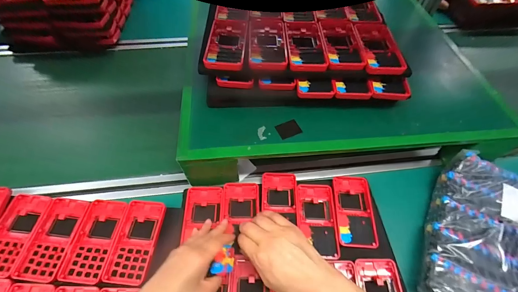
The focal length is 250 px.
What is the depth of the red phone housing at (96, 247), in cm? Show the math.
Edge pixels: (111, 200), (76, 283)
Real size ~ 14.2 cm
Size in pixels = sqrt((111 - 76)**2 + (283 - 200)**2) = 90 px
Distance = focal length * real size / size in pixels = 250 * 14.2 / 90 = 39.4 cm
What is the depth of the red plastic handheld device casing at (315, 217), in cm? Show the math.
Edge pixels: (314, 184), (323, 257)
Real size ~ 12.4 cm
Size in pixels = sqrt((323 - 314)**2 + (257 - 184)**2) = 74 px
Distance = focal length * real size / size in pixels = 250 * 12.4 / 74 = 41.9 cm
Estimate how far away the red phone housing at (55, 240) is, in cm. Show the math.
Edge pixels: (72, 199), (31, 281)
Real size ~ 14.5 cm
Size in pixels = sqrt((72 - 31)**2 + (281 - 199)**2) = 92 px
Distance = focal length * real size / size in pixels = 250 * 14.5 / 92 = 39.4 cm
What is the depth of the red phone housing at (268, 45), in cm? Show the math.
Edge pixels: (268, 19), (268, 70)
Real size ~ 8.9 cm
Size in pixels = 70 - 19 = 51 px
Distance = focal length * real size / size in pixels = 250 * 8.9 / 51 = 43.6 cm
